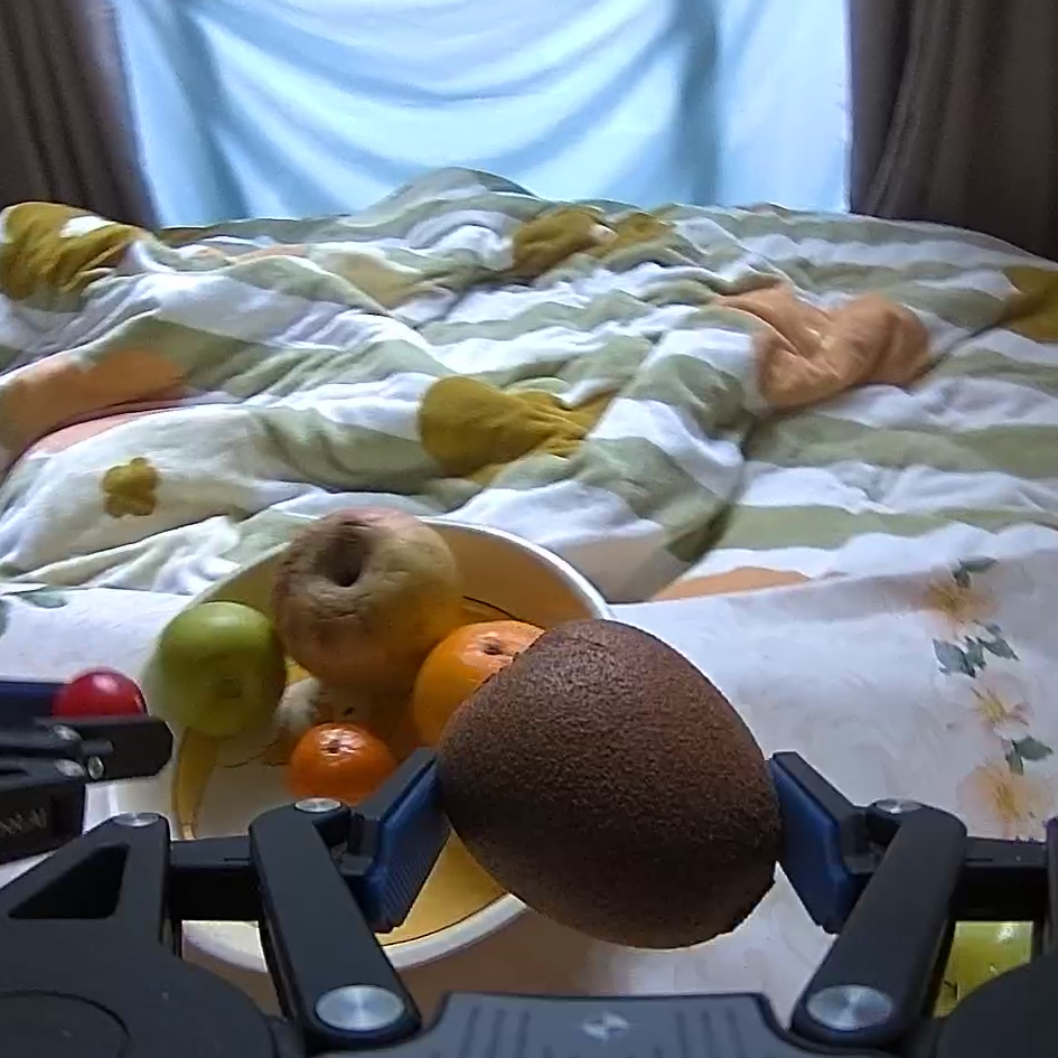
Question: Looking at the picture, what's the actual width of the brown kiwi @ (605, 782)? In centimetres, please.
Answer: 5.2 centimetres

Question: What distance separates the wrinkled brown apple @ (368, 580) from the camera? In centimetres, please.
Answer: 28.0 centimetres

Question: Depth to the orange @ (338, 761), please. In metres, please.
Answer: 0.257 metres

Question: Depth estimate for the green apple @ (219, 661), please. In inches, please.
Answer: 11.0 inches

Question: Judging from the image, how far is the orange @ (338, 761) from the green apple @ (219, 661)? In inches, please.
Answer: 2.5 inches

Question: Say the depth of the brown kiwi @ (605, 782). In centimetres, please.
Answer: 11.1 centimetres

